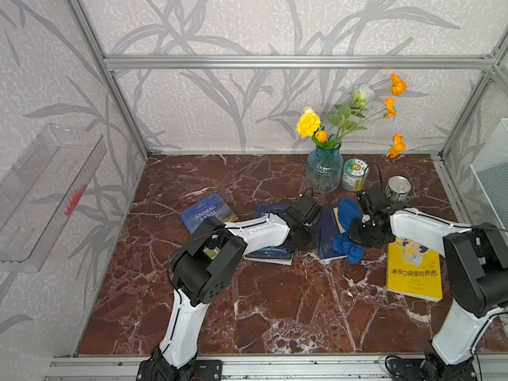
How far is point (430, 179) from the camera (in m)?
1.16
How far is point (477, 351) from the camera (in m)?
0.79
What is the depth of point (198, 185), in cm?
114.0
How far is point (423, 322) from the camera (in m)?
0.84
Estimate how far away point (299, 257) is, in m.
0.95
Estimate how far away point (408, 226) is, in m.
0.65
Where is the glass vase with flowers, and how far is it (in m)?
(325, 166), 1.042 m
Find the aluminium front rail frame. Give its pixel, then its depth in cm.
(506, 378), 77.3 cm
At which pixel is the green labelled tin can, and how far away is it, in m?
(356, 169), 1.068 m
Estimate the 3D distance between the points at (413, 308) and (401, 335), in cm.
8.2
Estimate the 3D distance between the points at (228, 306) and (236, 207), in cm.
33.5
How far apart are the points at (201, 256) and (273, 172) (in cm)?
64.6
